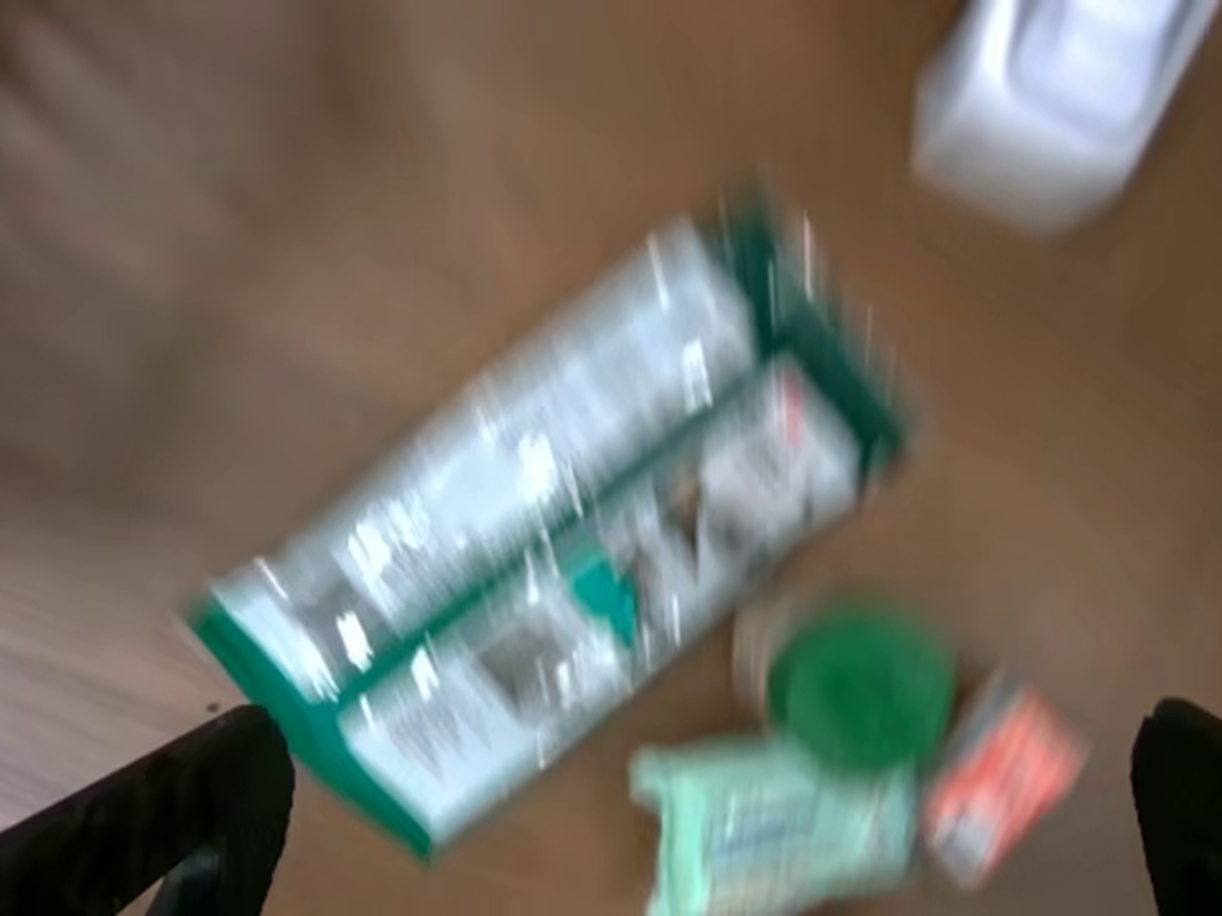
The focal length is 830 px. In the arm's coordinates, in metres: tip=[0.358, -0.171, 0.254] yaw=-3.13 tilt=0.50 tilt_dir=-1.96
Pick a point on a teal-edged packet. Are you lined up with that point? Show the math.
Teal-edged packet: pixel (548, 543)
Going straight down, the gripper lands at: (589, 540)
Offset right in the image ~ -0.016 m
Offset up in the image ~ -0.001 m
Image right, in the arm's axes = (cos(yaw), sin(yaw)) = (cos(-3.13), sin(-3.13)) = (-1.000, -0.012)
Image up, in the arm's axes = (-sin(yaw), cos(yaw)) = (0.012, -1.000)
Move = offset right * image right + offset up * image up = -0.016 * (-1.000, -0.012) + (-0.001) * (0.012, -1.000) = (0.016, 0.001) m
New position = tip + move = (0.358, -0.171) + (0.016, 0.001) = (0.374, -0.170) m
Distance to move = sqrt(0.016**2 + 0.001**2) = 0.016 m
Lined up (within 0.02 m)? 0.016 < 0.02, so yes
